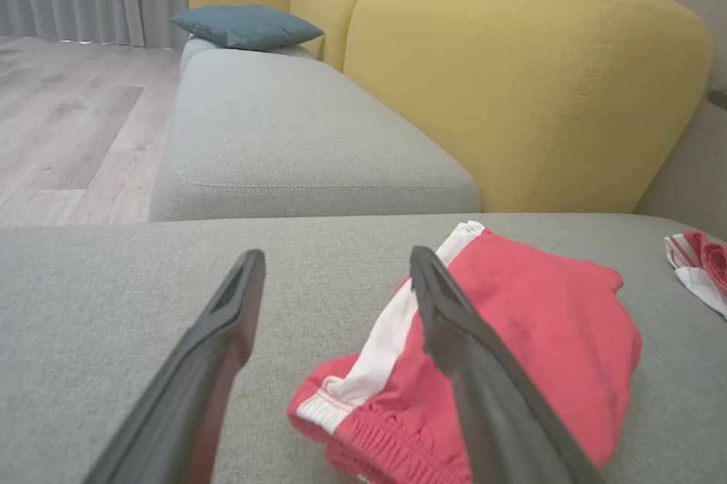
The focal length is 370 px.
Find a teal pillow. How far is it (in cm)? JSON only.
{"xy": [239, 26], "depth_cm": 144.7}
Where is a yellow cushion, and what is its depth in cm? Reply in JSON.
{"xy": [545, 73], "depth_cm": 59.5}
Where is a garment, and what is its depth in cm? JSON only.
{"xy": [374, 407], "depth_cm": 16.4}
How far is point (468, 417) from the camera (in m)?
0.069
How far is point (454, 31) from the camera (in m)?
0.823
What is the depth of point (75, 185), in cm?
109.4
